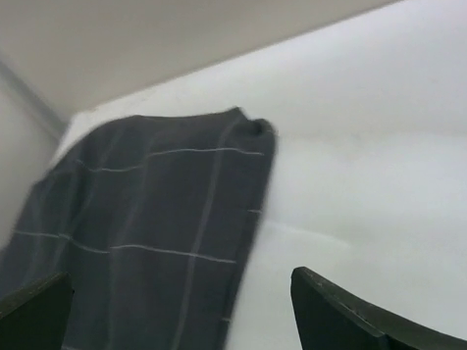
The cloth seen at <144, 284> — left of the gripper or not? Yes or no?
Yes
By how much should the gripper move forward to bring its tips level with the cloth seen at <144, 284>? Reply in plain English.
The approach-axis offset between the TCP and the cloth seen at <144, 284> is 93 mm.
